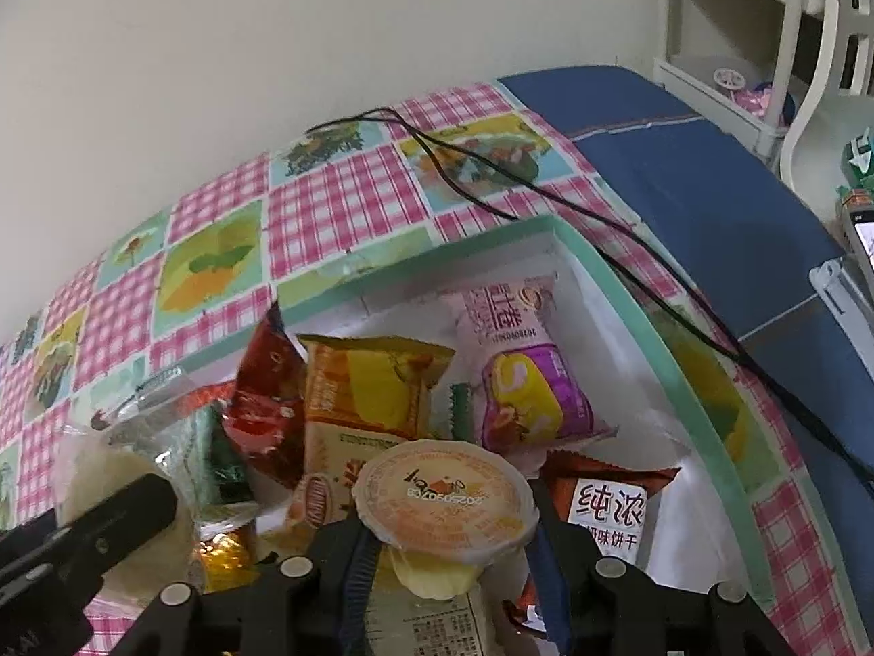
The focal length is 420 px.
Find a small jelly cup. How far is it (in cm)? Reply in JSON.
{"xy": [445, 501], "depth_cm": 10.5}
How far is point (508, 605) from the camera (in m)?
0.15
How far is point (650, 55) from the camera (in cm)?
38.8
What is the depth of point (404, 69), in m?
0.36
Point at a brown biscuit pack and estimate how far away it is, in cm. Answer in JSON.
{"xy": [609, 506], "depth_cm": 15.0}
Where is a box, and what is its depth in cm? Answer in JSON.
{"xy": [648, 348], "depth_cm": 18.5}
